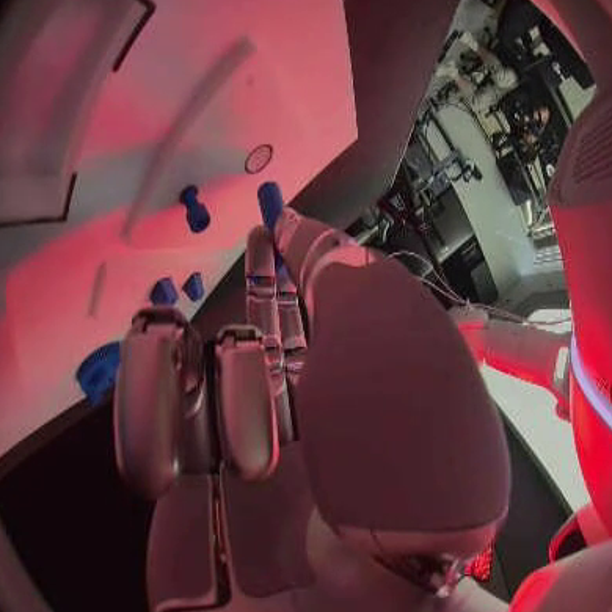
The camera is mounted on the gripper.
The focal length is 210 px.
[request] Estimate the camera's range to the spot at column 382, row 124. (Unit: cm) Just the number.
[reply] 21.0
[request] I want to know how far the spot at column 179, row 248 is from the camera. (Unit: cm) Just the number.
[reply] 14.8
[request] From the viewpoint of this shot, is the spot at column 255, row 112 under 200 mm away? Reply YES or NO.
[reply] YES
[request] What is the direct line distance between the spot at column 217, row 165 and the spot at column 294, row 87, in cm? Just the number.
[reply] 5.9
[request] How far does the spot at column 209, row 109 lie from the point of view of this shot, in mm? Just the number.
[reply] 77
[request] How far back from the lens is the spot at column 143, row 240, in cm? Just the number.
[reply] 11.1
